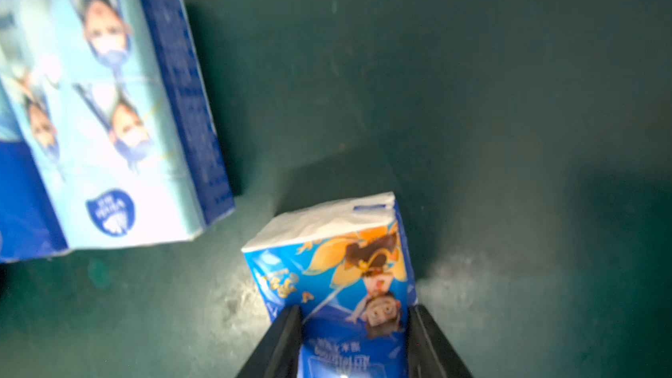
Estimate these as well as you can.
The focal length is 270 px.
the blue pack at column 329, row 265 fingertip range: 3.1 cm.
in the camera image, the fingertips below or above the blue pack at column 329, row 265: Below.
